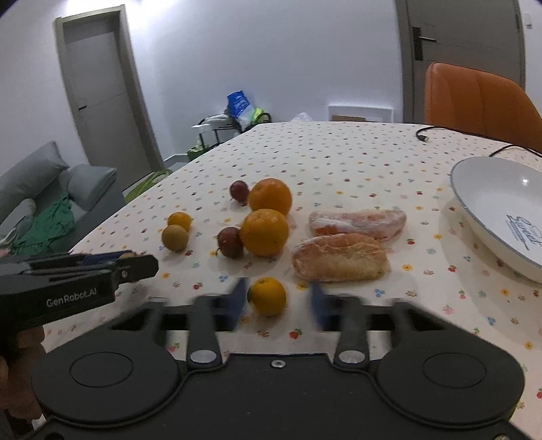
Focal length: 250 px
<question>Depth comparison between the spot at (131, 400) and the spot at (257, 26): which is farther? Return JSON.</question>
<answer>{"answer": "spot at (257, 26)"}</answer>
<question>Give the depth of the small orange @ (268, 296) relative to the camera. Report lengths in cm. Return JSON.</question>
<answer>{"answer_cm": 15.1}</answer>
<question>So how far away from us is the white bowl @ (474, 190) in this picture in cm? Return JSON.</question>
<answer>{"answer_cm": 20.9}</answer>
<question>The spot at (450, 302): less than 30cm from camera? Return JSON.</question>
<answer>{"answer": true}</answer>
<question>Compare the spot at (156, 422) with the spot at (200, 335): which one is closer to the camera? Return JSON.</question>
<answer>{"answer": "spot at (156, 422)"}</answer>
